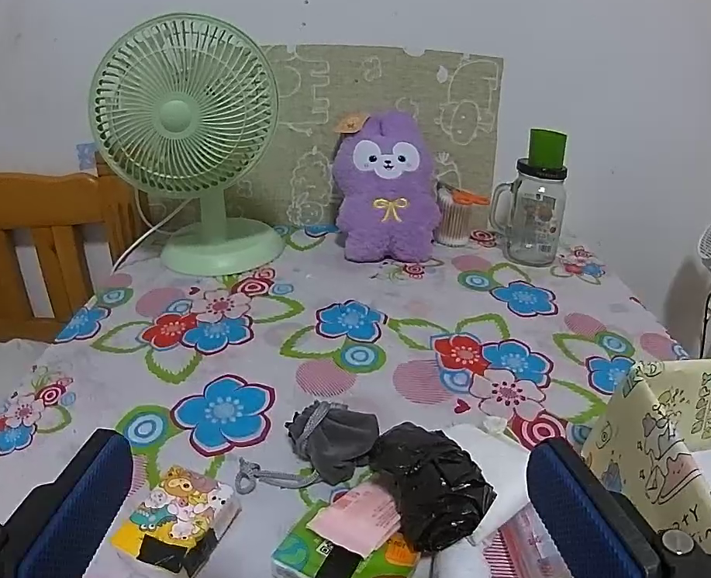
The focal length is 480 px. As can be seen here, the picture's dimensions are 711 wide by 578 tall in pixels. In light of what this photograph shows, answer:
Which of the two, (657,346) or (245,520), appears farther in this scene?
(657,346)

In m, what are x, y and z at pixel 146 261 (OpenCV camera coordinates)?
(-0.293, -0.039, 0.625)

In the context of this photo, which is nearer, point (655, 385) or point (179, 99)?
point (655, 385)

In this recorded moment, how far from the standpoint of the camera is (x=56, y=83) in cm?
61.9

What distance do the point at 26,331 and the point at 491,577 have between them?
0.928m

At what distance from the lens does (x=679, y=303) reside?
85.6 centimetres

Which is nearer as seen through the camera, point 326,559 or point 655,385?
point 326,559

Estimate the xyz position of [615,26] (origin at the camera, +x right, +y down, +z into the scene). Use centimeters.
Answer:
(43.6, -43.2, 61.8)

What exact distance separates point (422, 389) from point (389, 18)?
1.737 ft

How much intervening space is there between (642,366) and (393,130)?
0.494 meters

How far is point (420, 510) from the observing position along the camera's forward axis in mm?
243

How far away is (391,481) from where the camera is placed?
0.288 metres

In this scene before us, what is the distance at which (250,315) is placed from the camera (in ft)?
1.660

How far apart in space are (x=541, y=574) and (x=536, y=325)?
0.311 meters

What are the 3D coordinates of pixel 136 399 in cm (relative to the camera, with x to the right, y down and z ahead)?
(-18.7, 9.5, 37.2)

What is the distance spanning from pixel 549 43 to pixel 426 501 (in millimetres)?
693

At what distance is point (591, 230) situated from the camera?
78.0 cm

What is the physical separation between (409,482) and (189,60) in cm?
44.1

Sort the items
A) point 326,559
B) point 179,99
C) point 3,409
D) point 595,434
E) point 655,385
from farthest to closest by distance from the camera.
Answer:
1. point 179,99
2. point 3,409
3. point 595,434
4. point 655,385
5. point 326,559

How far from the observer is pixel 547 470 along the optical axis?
98mm

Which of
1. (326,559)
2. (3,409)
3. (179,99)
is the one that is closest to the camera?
(326,559)

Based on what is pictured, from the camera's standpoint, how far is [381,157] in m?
0.631

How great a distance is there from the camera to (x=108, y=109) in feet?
1.486
